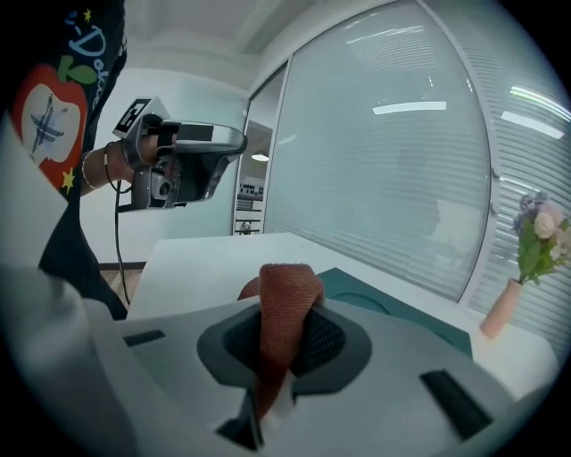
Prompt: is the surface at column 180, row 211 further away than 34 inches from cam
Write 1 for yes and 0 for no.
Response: 1

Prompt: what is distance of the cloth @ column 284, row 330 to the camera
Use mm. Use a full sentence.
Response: The camera sees the cloth @ column 284, row 330 at a depth of 66 millimeters.

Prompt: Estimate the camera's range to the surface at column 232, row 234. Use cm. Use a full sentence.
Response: The camera is separated from the surface at column 232, row 234 by 178.2 centimeters.

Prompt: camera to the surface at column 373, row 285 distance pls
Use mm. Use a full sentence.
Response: Looking through the camera, the surface at column 373, row 285 is about 316 millimeters away.

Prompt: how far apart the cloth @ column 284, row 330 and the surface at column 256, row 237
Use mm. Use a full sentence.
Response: The segment joining the cloth @ column 284, row 330 and the surface at column 256, row 237 has a length of 528 millimeters.

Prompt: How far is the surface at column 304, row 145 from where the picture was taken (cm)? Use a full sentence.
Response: The surface at column 304, row 145 lies at roughly 67.7 centimeters from the camera.

